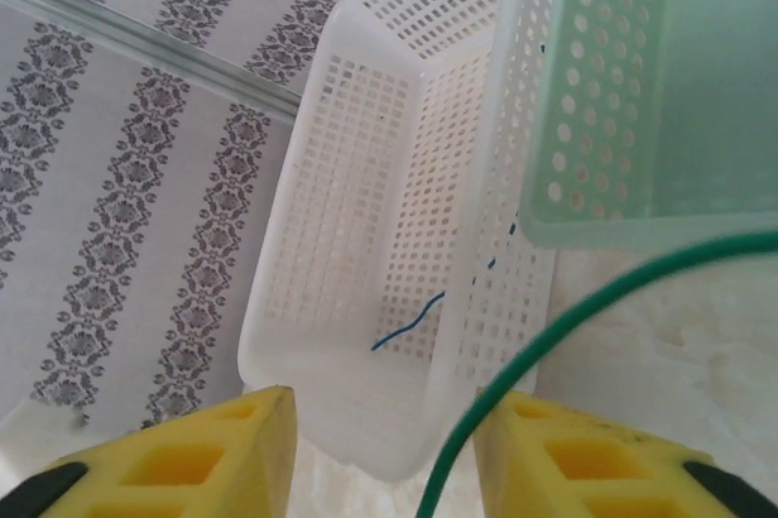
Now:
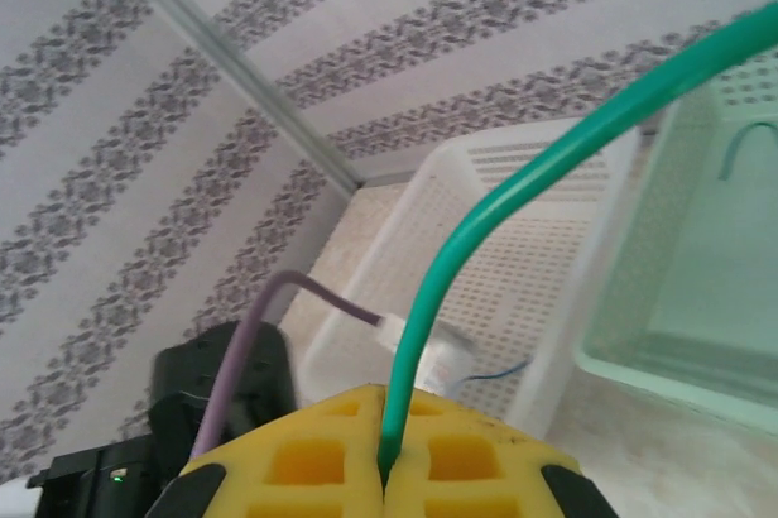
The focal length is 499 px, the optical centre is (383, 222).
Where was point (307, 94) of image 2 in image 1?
[194, 25]
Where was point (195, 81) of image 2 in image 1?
[63, 60]
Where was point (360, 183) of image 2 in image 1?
hidden
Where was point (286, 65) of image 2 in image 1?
out of view
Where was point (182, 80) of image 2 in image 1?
[47, 63]
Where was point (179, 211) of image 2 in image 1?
[106, 211]
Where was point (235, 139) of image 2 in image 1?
[141, 109]
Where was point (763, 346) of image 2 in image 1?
out of view
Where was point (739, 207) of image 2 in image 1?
out of view
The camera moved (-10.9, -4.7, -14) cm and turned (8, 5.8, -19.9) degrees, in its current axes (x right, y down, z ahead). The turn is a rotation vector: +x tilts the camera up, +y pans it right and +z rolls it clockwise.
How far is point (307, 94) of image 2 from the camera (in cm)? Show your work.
In image 1: (194, 25)
Lens distortion: small
Corrected for the turn = (194, 25) rotated by (-8, -5.8, 19.9) degrees = (213, 36)
Shift in x = 213 − 307 = -94 px
Pixels from centre = 213 − 383 = -170 px
Depth = (focal length × move right − pixels from centre × move ahead) / shift = (499 × (-10.9) − (-170) × (-14)) / (-94) = (-5439.1 − 2380) / (-94) = -7819.1 / (-94) = 83.2 cm
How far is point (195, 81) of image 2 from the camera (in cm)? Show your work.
In image 1: (63, 60)
Lens distortion: small
Corrected for the turn = (63, 60) rotated by (-8, -5.8, 19.9) degrees = (72, 17)
Shift in x = 72 − 195 = -123 px
Pixels from centre = 72 − 383 = -311 px
Depth = (focal length × move right − pixels from centre × move ahead) / shift = (499 × (-10.9) − (-311) × (-14)) / (-123) = (-5439.1 − 4354) / (-123) = -9793.1 / (-123) = 79.6 cm
